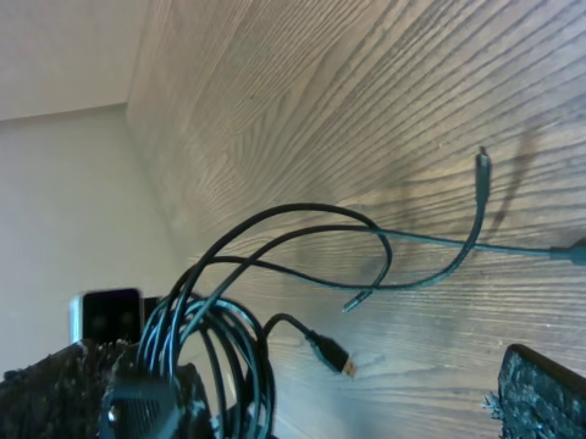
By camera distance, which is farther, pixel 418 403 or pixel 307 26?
pixel 418 403

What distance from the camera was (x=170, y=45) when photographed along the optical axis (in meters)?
0.580

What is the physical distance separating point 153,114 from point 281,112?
1.492ft

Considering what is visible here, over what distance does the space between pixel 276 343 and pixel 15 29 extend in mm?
596

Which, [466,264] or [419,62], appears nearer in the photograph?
[419,62]

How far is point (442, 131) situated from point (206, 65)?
35.2cm

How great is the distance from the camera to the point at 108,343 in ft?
0.913

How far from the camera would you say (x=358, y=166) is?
1.098ft

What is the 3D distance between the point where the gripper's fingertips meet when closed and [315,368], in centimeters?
49.6

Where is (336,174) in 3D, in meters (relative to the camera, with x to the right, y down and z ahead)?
(0.040, -0.041, 0.363)

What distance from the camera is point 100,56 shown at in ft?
2.266

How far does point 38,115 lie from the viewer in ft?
2.723

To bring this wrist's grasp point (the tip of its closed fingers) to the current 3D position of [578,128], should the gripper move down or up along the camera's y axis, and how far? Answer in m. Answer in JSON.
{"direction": "up", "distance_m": 0.080}

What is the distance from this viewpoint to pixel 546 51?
0.190 meters

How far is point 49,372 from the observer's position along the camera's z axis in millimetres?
75

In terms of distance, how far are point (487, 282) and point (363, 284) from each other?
141mm

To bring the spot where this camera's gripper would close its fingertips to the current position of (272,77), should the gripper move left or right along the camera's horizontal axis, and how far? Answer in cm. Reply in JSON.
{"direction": "left", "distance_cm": 2.3}

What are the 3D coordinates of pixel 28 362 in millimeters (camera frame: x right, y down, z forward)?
(-526, 286, 807)

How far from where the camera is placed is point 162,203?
3.121 ft

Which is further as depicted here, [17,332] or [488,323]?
[17,332]

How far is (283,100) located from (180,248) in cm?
66.6

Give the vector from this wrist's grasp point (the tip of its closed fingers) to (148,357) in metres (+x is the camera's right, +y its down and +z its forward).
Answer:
(-0.087, 0.046, 0.137)

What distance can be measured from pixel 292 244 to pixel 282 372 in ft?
0.988

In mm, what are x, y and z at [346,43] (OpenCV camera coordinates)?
(41, -134, 297)

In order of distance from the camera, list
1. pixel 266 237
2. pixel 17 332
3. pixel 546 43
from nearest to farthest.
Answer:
1. pixel 546 43
2. pixel 266 237
3. pixel 17 332

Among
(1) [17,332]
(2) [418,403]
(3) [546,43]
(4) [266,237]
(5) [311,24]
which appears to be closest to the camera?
(3) [546,43]

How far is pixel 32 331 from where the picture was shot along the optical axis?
819 millimetres
